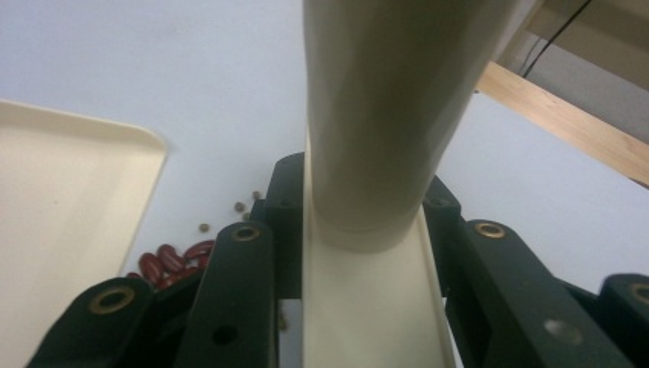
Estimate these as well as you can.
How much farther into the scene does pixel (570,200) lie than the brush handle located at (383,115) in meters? 0.163 metres
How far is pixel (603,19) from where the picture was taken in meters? 1.012 metres
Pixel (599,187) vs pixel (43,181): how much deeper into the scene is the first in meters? 0.066 metres
